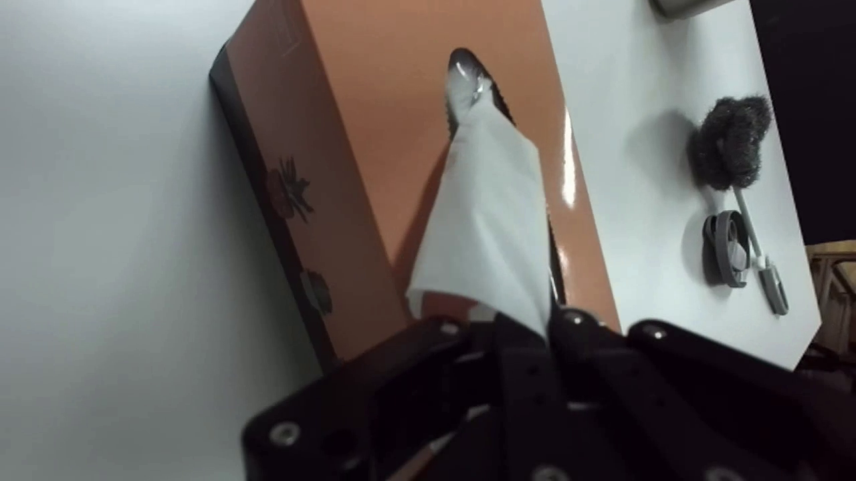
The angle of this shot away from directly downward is 35°.
